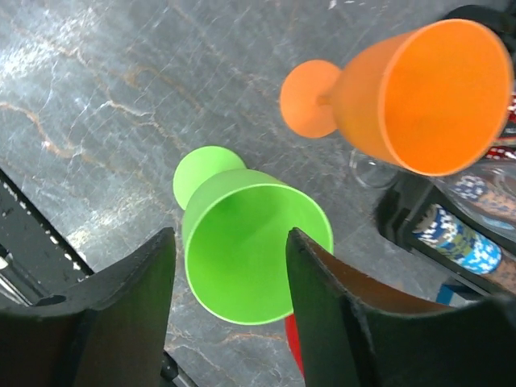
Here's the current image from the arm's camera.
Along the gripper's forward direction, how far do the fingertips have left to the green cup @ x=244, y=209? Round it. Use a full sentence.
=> The fingertips would draw level with the green cup @ x=244, y=209 after a forward move of 3 in.
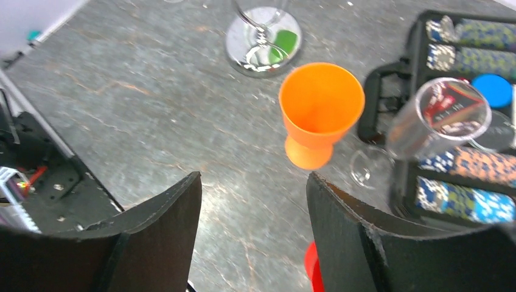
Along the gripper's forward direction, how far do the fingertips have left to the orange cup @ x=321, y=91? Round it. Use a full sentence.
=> The fingertips would draw level with the orange cup @ x=321, y=91 after a forward move of 7 in.
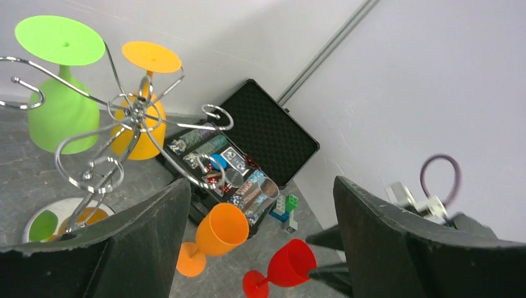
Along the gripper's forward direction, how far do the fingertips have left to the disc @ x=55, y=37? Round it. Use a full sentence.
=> The fingertips would draw level with the disc @ x=55, y=37 after a forward move of 8 in.
